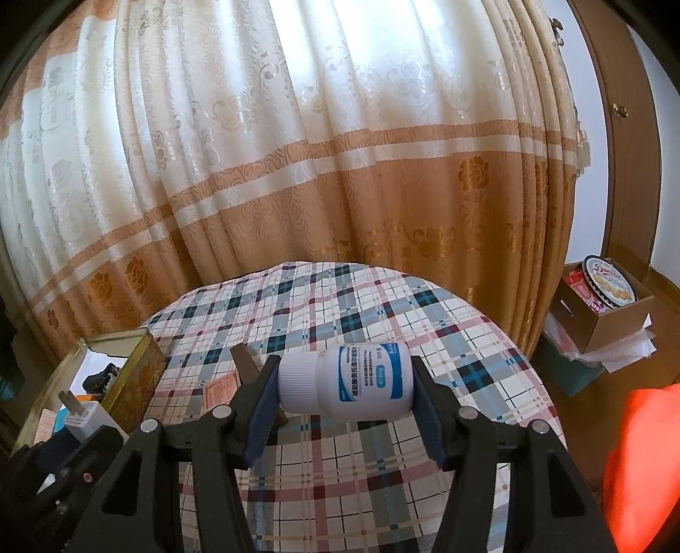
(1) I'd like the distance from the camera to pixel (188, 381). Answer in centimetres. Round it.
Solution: Pixel (188, 381) sits about 24 centimetres away.
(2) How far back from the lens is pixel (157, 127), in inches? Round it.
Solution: That's 13 inches.
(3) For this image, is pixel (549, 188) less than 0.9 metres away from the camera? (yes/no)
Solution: yes
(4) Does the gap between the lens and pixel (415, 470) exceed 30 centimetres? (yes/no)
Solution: no
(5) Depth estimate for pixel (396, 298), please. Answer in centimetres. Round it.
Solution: 27 centimetres.
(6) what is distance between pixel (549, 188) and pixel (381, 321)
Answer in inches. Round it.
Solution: Close to 21 inches.
